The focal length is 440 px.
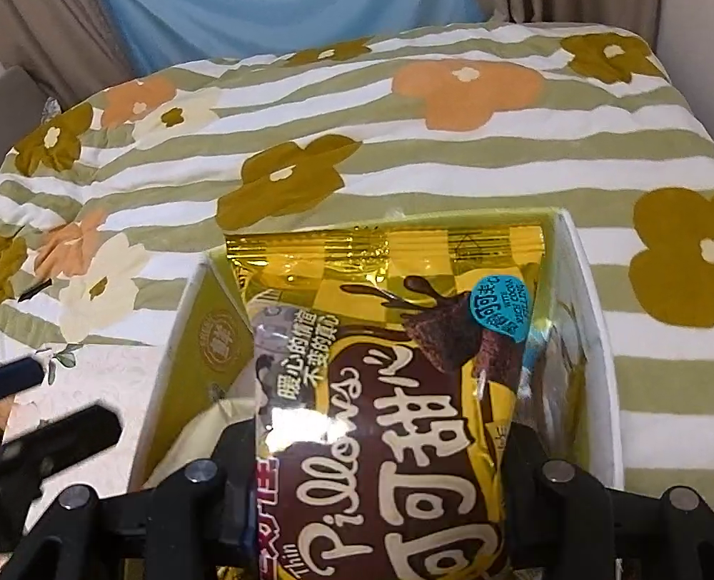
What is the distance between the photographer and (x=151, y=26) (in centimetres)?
125.8

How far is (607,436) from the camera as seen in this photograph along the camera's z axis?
0.547ft

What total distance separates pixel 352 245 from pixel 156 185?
96.9 cm

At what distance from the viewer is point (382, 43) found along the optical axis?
101.1 centimetres

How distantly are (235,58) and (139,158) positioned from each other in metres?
0.643

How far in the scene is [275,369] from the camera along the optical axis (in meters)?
0.088

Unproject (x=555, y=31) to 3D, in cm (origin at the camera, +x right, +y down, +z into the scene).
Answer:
(50.1, -65.8, 88.8)

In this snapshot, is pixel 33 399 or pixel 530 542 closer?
pixel 530 542

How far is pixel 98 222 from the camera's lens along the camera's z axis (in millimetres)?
948

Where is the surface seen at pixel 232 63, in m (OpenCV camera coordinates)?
(-0.399, -0.707, 1.209)

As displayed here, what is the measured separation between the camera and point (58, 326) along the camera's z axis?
2.635ft

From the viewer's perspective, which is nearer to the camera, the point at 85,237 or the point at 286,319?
the point at 286,319

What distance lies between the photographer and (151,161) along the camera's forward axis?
0.955 meters

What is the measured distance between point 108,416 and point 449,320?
0.130 m

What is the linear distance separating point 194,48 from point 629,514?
170.9cm

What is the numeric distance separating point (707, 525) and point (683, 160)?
748mm

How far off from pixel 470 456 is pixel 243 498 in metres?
0.044

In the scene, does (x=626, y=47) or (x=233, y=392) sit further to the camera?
(x=626, y=47)

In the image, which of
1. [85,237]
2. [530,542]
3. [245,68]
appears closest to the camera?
[530,542]

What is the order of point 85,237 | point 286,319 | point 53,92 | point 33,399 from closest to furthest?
point 286,319
point 33,399
point 85,237
point 53,92

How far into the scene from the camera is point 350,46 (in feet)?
3.480

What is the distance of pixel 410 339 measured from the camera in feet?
0.294

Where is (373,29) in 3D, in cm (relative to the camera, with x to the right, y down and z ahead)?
(4.8, -85.0, 125.1)
